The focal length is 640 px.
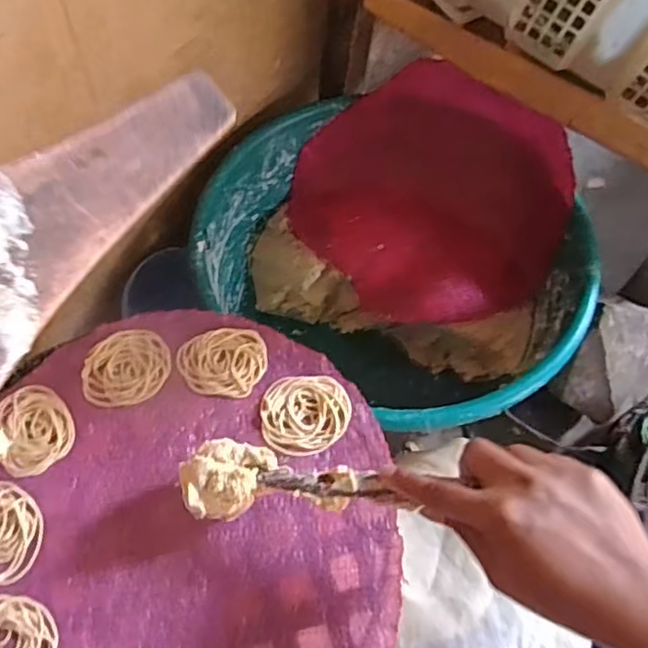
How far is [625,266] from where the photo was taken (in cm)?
91.7

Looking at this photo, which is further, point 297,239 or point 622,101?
point 297,239

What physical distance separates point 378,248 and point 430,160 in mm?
122

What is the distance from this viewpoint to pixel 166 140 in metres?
0.21

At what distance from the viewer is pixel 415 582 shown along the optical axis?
585 mm

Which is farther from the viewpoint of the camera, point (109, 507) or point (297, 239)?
point (297, 239)

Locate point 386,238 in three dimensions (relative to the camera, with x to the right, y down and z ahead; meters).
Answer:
(0.071, -0.102, 0.829)

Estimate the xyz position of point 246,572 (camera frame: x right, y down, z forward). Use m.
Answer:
(-0.060, 0.188, 0.465)

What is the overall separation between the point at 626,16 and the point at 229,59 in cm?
38.1

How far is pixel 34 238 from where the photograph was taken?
0.18 meters

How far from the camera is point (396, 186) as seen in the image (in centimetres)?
83.8

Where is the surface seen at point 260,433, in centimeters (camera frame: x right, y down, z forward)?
(-5.5, 9.2, 52.0)

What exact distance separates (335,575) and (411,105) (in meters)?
0.59

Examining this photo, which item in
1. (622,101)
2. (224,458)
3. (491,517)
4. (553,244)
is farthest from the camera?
(553,244)

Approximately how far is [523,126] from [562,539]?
0.56 metres

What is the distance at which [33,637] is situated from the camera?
16.77 inches

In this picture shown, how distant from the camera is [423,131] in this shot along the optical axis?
0.83m

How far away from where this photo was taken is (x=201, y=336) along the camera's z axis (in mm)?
557

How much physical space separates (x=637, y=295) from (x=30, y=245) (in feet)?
2.67

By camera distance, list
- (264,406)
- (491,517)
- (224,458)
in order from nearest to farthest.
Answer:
(491,517) → (224,458) → (264,406)

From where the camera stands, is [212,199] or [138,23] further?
[212,199]

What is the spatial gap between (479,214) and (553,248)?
0.09m

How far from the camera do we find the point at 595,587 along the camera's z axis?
34.6cm
